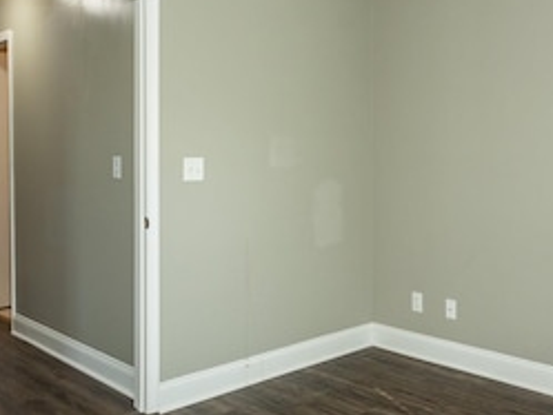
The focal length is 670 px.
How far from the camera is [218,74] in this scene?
3.73 m

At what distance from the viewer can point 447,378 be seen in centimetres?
400

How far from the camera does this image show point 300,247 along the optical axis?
423 cm

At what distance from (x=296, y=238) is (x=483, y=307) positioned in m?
1.20

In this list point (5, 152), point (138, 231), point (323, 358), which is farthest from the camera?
point (5, 152)

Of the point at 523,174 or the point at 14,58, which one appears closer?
the point at 523,174

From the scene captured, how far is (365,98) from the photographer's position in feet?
14.8

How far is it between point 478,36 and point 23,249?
3.42 meters

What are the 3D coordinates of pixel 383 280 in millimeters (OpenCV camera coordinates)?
(736, 488, 4586)

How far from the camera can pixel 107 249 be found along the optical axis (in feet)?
13.2

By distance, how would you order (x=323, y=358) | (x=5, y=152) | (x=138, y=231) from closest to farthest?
1. (x=138, y=231)
2. (x=323, y=358)
3. (x=5, y=152)

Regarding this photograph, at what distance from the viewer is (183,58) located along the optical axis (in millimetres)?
3573

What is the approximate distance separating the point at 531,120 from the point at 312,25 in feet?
4.78

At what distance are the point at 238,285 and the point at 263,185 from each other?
1.96 ft

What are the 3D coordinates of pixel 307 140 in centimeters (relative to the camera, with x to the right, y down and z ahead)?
(20, -43, 419)

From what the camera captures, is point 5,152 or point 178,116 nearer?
point 178,116

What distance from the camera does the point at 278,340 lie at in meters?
4.14

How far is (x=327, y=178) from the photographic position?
4.32 metres

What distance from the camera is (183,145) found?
362 centimetres

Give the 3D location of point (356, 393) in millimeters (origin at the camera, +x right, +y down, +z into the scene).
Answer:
(454, 1023, 3793)

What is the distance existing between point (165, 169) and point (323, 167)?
114 cm

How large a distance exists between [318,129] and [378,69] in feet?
2.18
